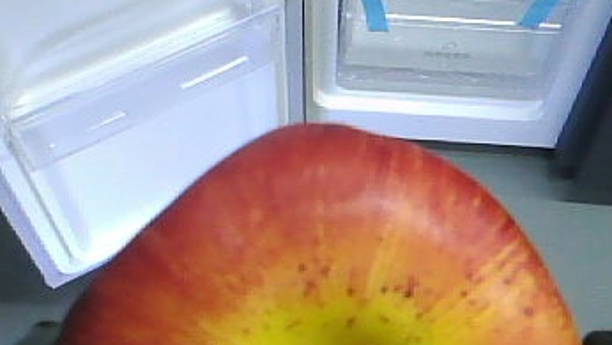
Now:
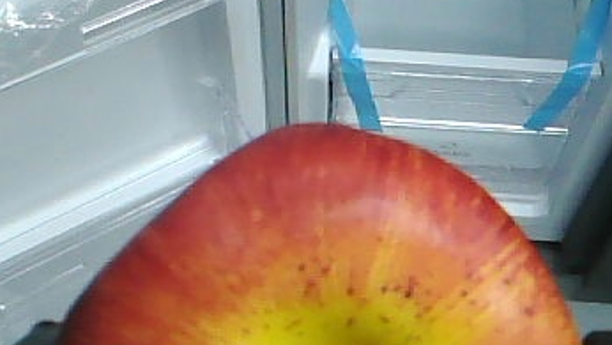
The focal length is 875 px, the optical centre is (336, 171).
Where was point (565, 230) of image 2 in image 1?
[557, 134]
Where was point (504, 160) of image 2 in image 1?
[501, 61]
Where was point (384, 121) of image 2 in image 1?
[390, 19]
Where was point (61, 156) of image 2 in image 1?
[102, 11]
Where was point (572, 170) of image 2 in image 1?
[562, 69]
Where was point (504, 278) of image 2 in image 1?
moved
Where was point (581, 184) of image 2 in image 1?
[570, 83]
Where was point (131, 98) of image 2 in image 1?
out of view
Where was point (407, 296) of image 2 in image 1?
moved
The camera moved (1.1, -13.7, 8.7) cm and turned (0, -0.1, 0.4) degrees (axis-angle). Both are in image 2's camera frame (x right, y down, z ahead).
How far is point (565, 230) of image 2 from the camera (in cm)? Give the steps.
In image 1: (557, 134)
Lens distortion: small
Without the rotation = (557, 134) rotated by (0, 0.1, -0.4) degrees = (558, 132)
Shift in y = 132 - 230 = -98 px
Pixels from centre = 132 - 171 = -39 px
Depth = (focal length * move down - pixels from centre * move ahead) / shift = (875 * (-13.7) - (-39) * 8.7) / (-98) = (-11987.5 - (-339.3)) / (-98) = -11648.2 / (-98) = 118.9 cm
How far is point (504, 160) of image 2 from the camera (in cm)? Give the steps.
In image 1: (501, 61)
Lens distortion: small
Without the rotation = (501, 61) rotated by (0, 0.1, -0.4) degrees = (502, 60)
Shift in y = 60 - 160 = -100 px
Pixels from centre = 60 - 171 = -111 px
Depth = (focal length * move down - pixels from centre * move ahead) / shift = (875 * (-13.7) - (-111) * 8.7) / (-100) = (-11987.5 - (-965.7)) / (-100) = -11021.8 / (-100) = 110.2 cm
